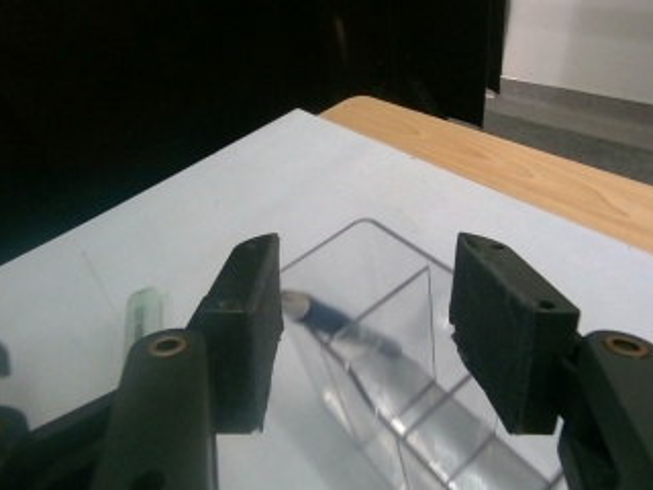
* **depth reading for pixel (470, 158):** 446mm
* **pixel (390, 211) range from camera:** 380mm
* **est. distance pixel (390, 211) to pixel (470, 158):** 126mm
